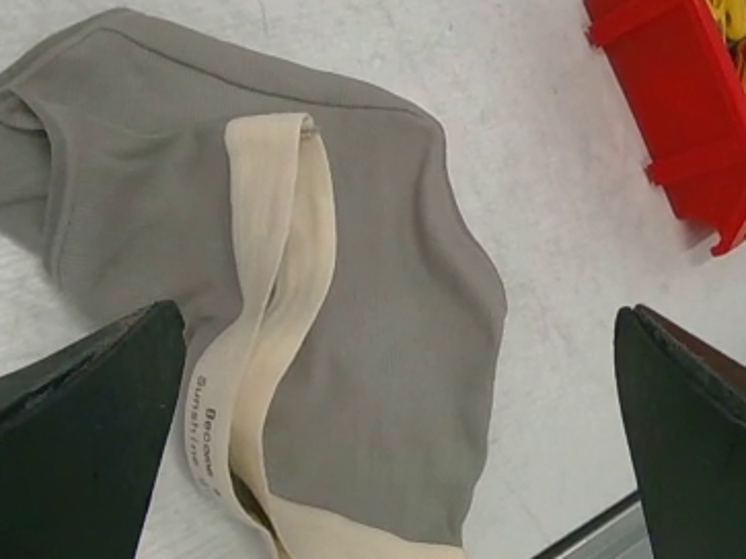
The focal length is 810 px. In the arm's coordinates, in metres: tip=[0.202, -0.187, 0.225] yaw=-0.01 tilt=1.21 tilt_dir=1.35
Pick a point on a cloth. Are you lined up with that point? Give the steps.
Cloth: pixel (262, 192)
Where the gripper would land if it went straight down: (164, 384)
Gap right in the picture ~ 0.019 m
Gap up in the picture ~ 0.071 m
Picture right, in the arm's axes = (cos(yaw), sin(yaw)) = (cos(-0.01), sin(-0.01)) = (1.000, -0.010)
Picture up, in the arm's axes = (-sin(yaw), cos(yaw)) = (0.010, 1.000)
Move = gap right * picture right + gap up * picture up = 0.019 * (1.000, -0.010) + 0.071 * (0.010, 1.000) = (0.020, 0.071) m
Goal = tip + move = (0.202, -0.187) + (0.020, 0.071) = (0.222, -0.116) m
Distance to move = sqrt(0.020**2 + 0.071**2) = 0.074 m
Lined up (within 0.02 m)? 0.074 >= 0.02, so no
